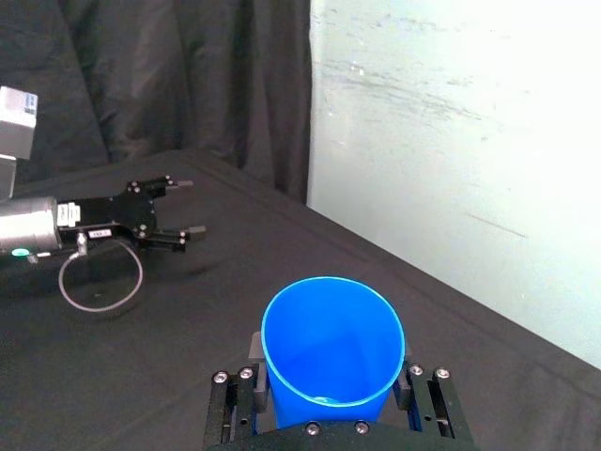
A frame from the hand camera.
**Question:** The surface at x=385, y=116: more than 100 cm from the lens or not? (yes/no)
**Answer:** No

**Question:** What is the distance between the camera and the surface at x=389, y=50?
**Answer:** Approximately 75.4 cm.

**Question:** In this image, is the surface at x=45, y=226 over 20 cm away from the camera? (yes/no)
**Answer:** Yes

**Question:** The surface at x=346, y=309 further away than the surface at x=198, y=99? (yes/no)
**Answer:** No

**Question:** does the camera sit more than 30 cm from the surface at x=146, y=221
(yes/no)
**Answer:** Yes

